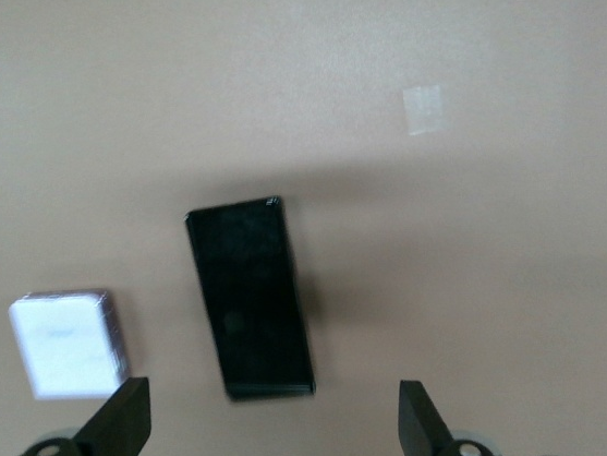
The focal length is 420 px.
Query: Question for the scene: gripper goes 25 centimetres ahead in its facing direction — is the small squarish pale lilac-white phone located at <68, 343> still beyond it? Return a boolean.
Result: False
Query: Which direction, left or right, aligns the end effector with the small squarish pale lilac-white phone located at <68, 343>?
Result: left
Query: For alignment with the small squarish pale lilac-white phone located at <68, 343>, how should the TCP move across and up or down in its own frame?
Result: Left: 17.5 centimetres / down: 4.2 centimetres
